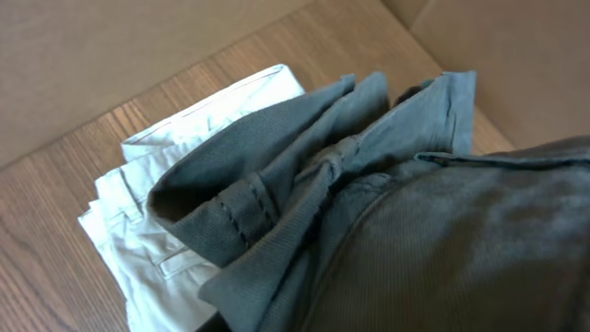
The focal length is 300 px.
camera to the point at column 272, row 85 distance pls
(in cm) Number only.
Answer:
32.6
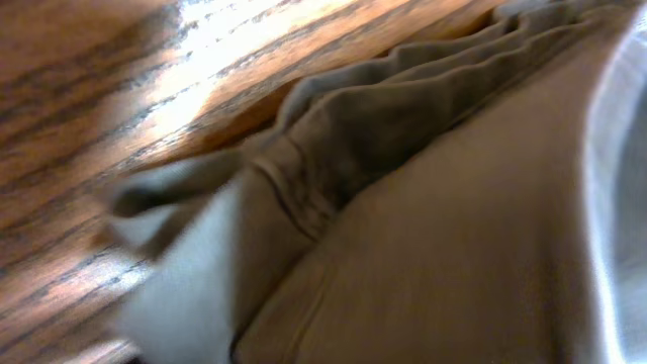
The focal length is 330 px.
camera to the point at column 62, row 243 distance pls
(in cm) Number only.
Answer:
6.5
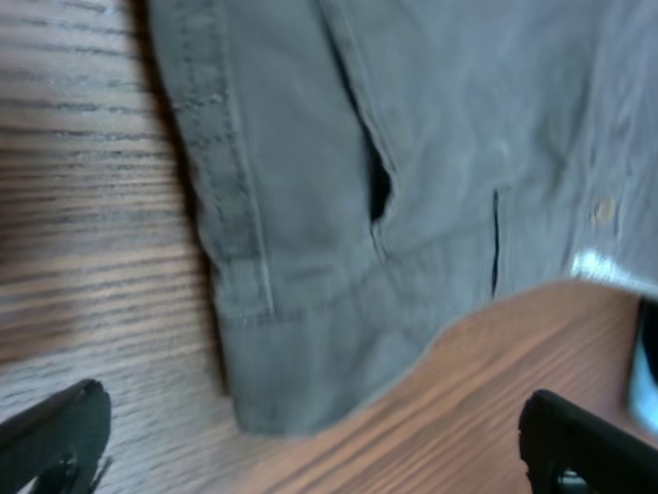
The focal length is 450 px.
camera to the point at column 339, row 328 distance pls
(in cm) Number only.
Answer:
16.1
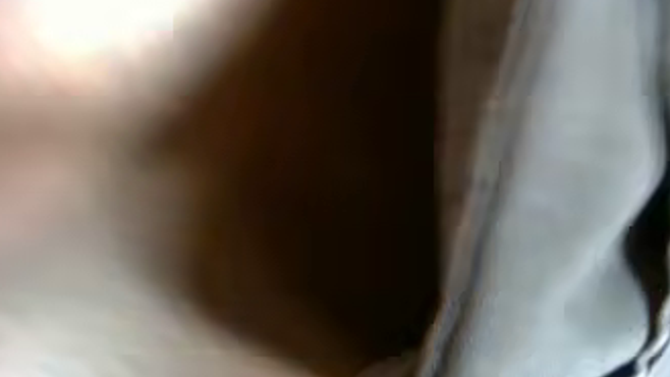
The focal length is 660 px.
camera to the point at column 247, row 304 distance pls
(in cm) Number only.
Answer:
12.4
